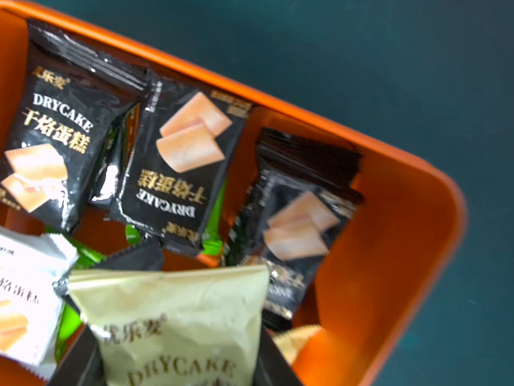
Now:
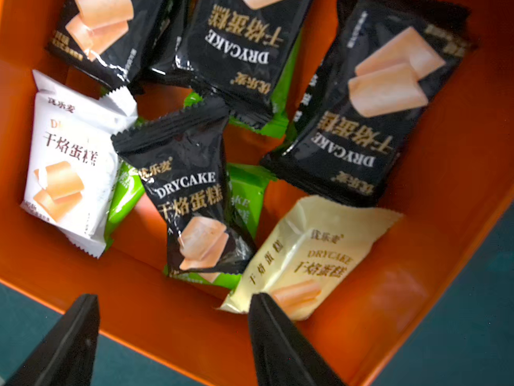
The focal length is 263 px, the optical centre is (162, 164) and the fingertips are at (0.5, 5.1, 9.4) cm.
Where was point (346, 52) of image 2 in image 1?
[260, 209]
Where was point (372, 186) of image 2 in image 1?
[289, 310]
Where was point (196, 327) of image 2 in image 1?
out of view
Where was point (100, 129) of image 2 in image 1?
[42, 271]
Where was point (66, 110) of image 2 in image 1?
[6, 252]
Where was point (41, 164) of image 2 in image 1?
out of view
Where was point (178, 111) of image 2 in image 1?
[117, 252]
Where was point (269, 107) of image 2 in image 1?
[199, 246]
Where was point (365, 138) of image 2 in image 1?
[282, 275]
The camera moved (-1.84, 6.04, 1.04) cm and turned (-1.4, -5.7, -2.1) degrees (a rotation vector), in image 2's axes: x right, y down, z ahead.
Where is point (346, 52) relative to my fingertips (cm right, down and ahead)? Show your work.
Same point in image 1: (260, 209)
Lens distortion: small
With the camera's turn undone = (260, 209) rotated by (1.4, 5.7, 2.1) degrees = (289, 208)
Shift in y = 208 - 52 = 156 px
Pixels from centre = 208 - 164 = 44 px
Depth = (focal length * move down - pixels from centre * move ahead) / shift = (263 * 6.04 - 44 * 1.04) / 156 = (1588.52 - 45.76) / 156 = 1542.76 / 156 = 9.9 cm
Right of the camera: about 6.9 cm
Down from the camera: about -3.9 cm
From the fingertips = (right, down, depth) - fingertips = (6.9, -3.9, 9.9) - (0.5, 5.1, 9.4) = (6.4, -9.0, 0.5) cm
Between the fingers? no
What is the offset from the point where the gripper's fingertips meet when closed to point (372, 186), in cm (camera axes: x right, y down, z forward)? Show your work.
Same point in image 1: (289, 310)
Lens distortion: small
With the camera's turn undone = (289, 310) rotated by (1.4, 5.7, 2.1) degrees = (315, 315)
Shift in y = 315 - 186 = 129 px
Pixels from centre = 315 - 164 = 151 px
Depth = (focal length * move down - pixels from centre * move ahead) / shift = (263 * 6.04 - 151 * 1.04) / 129 = (1588.52 - 157.04) / 129 = 1431.48 / 129 = 11.1 cm
Right of the camera = (x - centre x) * depth / focal length = (372 - 162) * 11.1 / 263 = 8.9 cm
Down from the camera = (y - centre y) * depth / focal length = (186 - 164) * 11.1 / 263 = 0.9 cm
From the fingertips = (right, down, depth) - fingertips = (8.9, 0.9, 11.1) - (0.5, 5.1, 9.4) = (8.4, -4.2, 1.7) cm
Between the fingers? no
